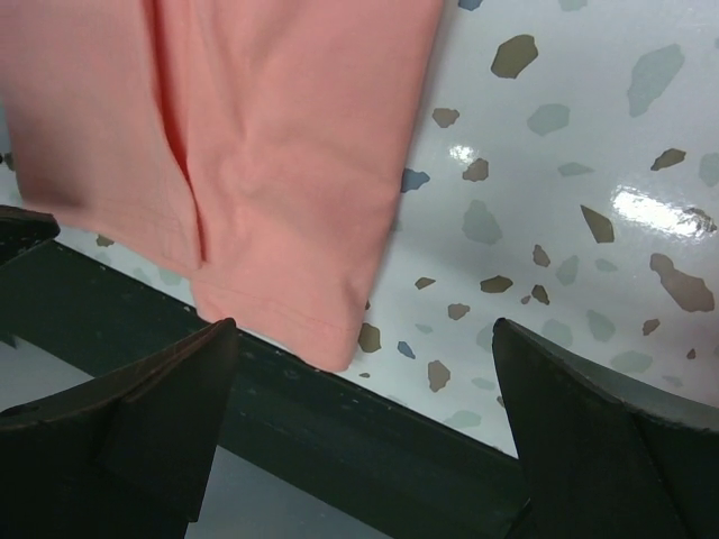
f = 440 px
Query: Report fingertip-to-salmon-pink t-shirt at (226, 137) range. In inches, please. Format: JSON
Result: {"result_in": 4.8}
